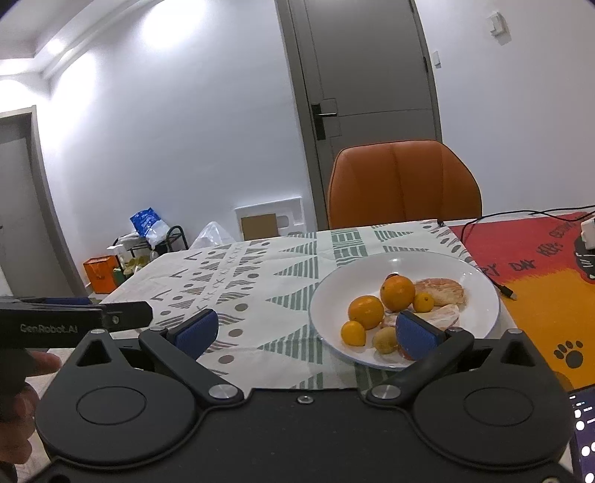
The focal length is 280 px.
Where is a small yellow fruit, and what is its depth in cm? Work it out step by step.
Position in the image: (352, 331)
Edges: (353, 320), (353, 346)
Span in the image = 346 - 320 = 26 px
Actual span ≈ 2.6 cm
Distance = focal length · actual span / span in the image = 280 · 2.6 / 26 = 28.0 cm
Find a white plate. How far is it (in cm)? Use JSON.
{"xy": [362, 277], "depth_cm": 35.5}
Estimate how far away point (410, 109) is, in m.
1.503
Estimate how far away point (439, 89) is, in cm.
136.2
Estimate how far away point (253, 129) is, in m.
1.650
